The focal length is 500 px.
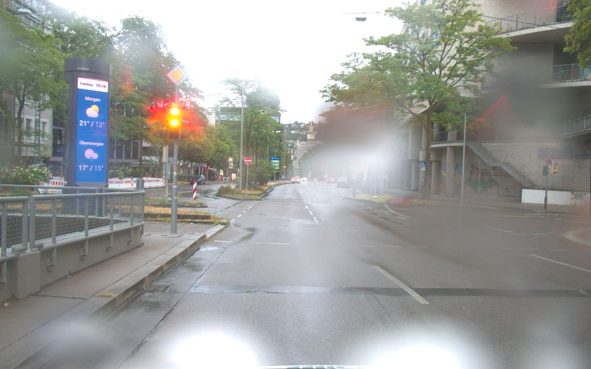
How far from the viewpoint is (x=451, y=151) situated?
46.2 meters

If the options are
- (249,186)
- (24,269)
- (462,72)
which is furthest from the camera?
(249,186)

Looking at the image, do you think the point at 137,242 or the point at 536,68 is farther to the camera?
the point at 536,68

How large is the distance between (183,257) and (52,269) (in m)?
3.42

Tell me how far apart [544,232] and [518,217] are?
8.43 metres

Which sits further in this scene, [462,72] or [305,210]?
[462,72]

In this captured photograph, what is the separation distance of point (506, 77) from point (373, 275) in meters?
38.8

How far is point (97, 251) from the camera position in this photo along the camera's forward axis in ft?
25.7

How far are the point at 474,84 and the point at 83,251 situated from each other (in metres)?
40.5

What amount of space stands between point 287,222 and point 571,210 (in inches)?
824

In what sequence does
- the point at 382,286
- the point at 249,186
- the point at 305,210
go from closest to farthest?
the point at 382,286 < the point at 305,210 < the point at 249,186

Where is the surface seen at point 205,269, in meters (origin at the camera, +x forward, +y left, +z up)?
(8.78, 1.67, -1.48)

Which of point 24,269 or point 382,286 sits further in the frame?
point 382,286

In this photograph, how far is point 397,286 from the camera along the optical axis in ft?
25.2

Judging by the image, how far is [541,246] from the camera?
12937 mm

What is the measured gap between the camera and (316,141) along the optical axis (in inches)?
1657

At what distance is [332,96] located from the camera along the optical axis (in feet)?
151

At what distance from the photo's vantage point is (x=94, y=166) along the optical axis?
54.5 ft

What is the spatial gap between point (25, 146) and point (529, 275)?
138ft

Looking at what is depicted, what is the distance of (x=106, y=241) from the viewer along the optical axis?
8.21m

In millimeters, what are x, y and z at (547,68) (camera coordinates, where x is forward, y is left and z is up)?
(41719, -20741, 9023)

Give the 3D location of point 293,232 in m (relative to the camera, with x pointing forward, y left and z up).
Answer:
(15.25, 0.21, -1.49)

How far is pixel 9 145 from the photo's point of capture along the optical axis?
40843mm
